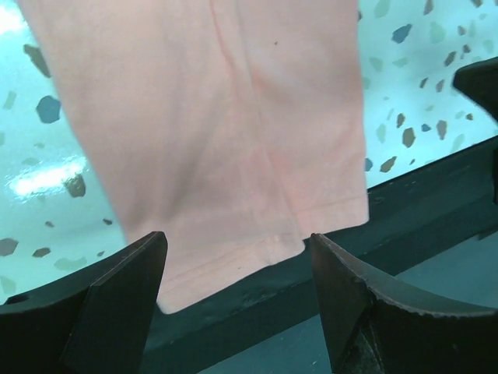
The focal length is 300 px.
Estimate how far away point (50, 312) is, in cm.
6.3
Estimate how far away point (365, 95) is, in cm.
24.5
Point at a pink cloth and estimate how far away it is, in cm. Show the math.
Location: (215, 114)
Edge pixels: (89, 159), (356, 45)
Apparent span = √((356 − 89)² + (159 − 45)²) = 290 px
Actual span ≈ 20.5 cm
Distance = focal length × actual span ÷ apparent span = 300 × 20.5 ÷ 290 = 21.2 cm
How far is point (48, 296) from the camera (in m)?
0.074
